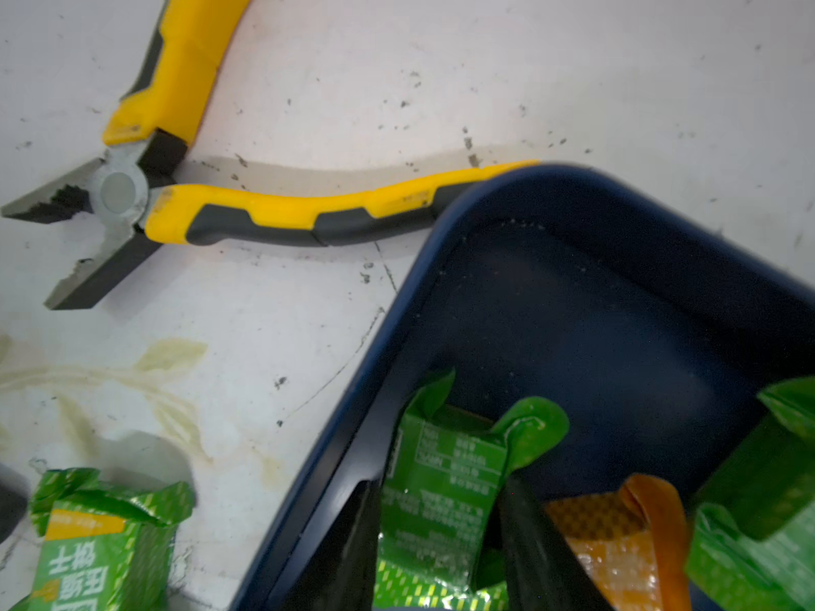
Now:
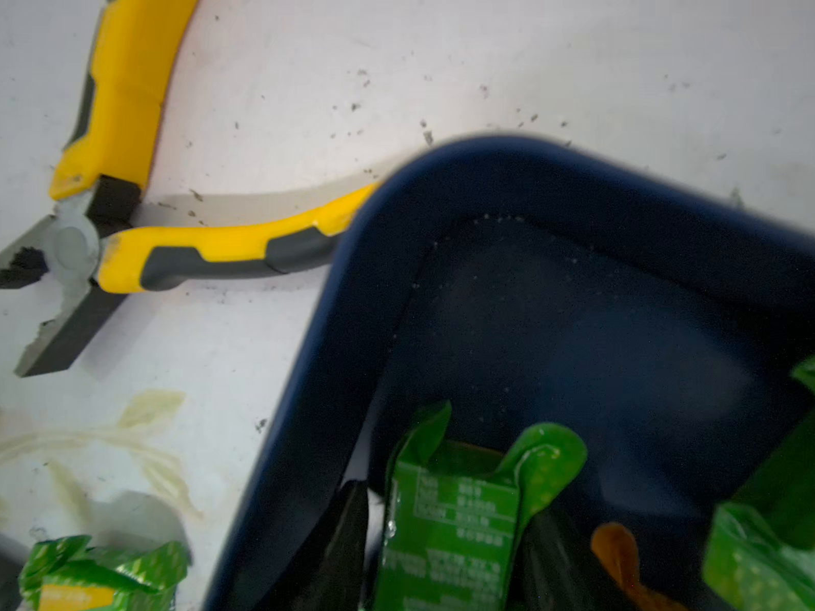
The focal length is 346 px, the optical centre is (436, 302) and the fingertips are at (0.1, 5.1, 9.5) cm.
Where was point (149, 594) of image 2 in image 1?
[157, 527]
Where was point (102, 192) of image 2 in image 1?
[155, 144]
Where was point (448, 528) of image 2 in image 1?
[442, 475]
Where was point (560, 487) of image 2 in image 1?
[542, 452]
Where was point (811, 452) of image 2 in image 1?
[765, 459]
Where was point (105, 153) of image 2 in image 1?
[165, 108]
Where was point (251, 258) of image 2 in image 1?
[299, 228]
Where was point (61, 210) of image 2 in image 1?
[112, 155]
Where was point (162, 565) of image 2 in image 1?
[171, 502]
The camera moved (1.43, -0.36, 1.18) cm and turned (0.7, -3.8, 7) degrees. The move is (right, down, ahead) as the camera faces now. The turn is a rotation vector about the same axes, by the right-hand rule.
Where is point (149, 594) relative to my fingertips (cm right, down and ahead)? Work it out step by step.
Match in image 1: (157, 527)
Lens distortion: small
Corrected for the turn = (157, 527) rotated by (-0.7, 3.8, -7) degrees = (219, 552)
Parallax in x = 219 - 149 = 70 px
Pixels from centre = 219 - 436 = -217 px
Depth = (focal length * move right - pixels from centre * move ahead) / parallax = (346 * 1.43 - (-217) * 1.18) / 70 = (494.78 - (-256.06)) / 70 = 750.84 / 70 = 10.7 cm
Right of the camera ~ -8.9 cm
Down from the camera ~ 8.5 cm
Offset = (right, down, depth) - fingertips = (-8.9, 8.5, 10.7) - (0.1, 5.1, 9.5) = (-9.0, 3.4, 1.2) cm
Between the fingers? no
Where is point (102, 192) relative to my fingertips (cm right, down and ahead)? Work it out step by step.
Match in image 1: (155, 144)
Lens distortion: small
Corrected for the turn = (155, 144) rotated by (-0.7, 3.8, -7) degrees = (177, 189)
Parallax in x = 177 - 102 = 75 px
Pixels from centre = 177 - 436 = -259 px
Depth = (focal length * move right - pixels from centre * move ahead) / parallax = (346 * 1.43 - (-259) * 1.18) / 75 = (494.78 - (-305.62)) / 75 = 800.4 / 75 = 10.7 cm
Right of the camera ~ -10.4 cm
Down from the camera ~ -3.2 cm
Offset = (right, down, depth) - fingertips = (-10.4, -3.2, 10.7) - (0.1, 5.1, 9.5) = (-10.5, -8.3, 1.2) cm
Between the fingers? no
